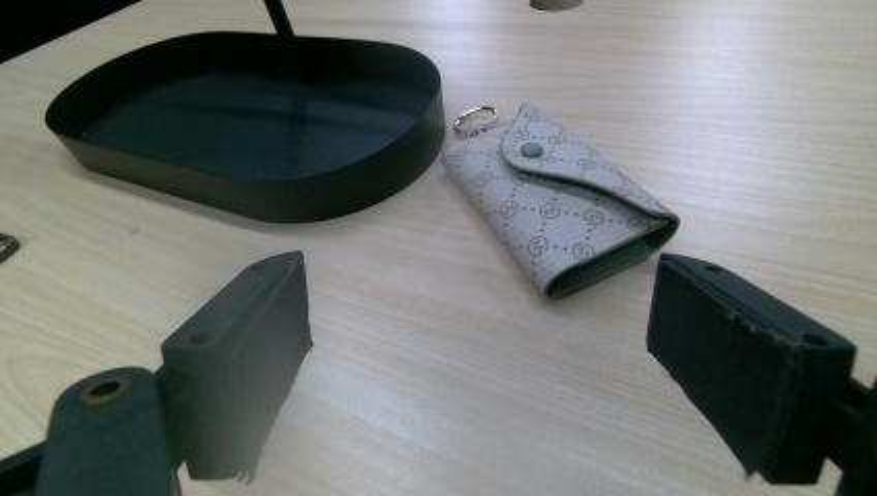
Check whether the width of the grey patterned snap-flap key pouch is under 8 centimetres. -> Yes
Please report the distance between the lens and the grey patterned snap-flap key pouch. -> About 18.7 centimetres from the camera.
